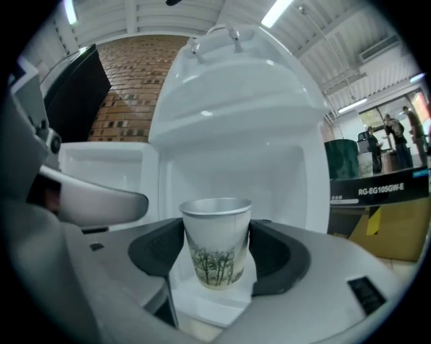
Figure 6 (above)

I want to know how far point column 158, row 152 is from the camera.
174 mm

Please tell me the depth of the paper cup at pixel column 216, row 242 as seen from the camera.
67 mm

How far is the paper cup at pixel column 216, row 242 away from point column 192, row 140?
144 mm

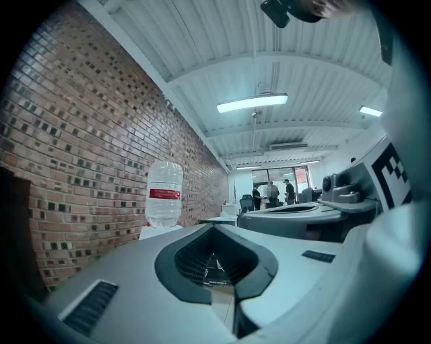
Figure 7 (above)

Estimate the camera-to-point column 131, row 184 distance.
719 mm

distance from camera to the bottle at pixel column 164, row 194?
540 mm

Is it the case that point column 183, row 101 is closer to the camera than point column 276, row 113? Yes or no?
yes

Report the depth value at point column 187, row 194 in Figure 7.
1554 mm

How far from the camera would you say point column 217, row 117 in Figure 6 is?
119 mm

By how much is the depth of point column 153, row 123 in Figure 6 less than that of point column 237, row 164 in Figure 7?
4395 mm

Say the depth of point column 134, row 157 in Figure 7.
763 mm

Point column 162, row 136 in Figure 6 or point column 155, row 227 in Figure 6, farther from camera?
point column 162, row 136 in Figure 6

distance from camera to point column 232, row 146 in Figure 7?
3436 mm

